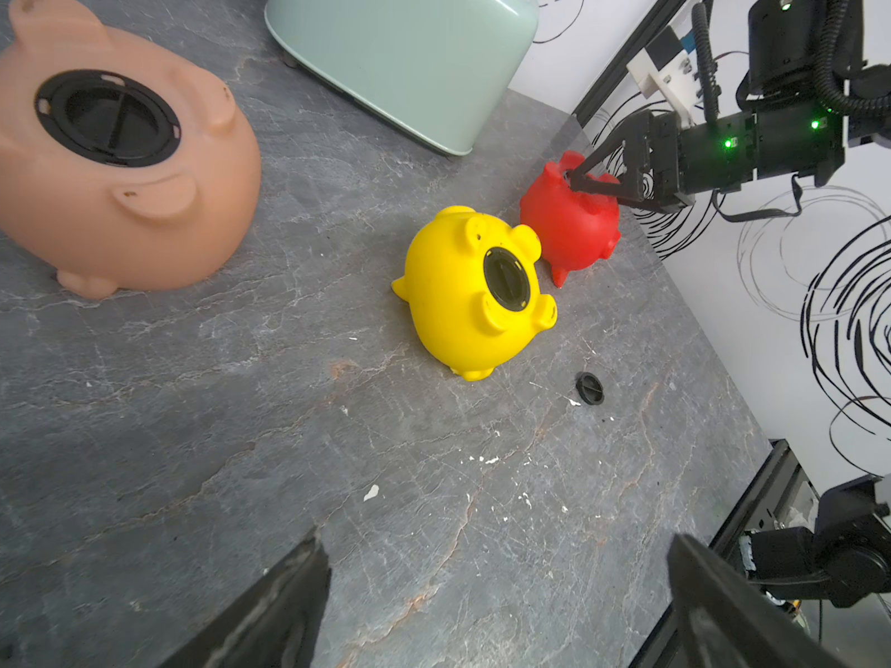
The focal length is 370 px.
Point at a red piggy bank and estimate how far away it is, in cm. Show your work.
Pixel: (572, 219)
Endpoints: (542, 172), (596, 259)
Size in the image = sqrt((596 - 542)**2 + (259 - 172)**2) = 102 px
Physical size ~ 10.8 cm
Distance = focal length * physical size / size in the image = 370 * 10.8 / 102 = 39.2 cm
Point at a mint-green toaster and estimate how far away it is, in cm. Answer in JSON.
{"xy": [427, 59], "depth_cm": 35.5}
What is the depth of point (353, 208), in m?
0.337
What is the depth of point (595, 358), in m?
0.445
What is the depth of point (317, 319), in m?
0.272
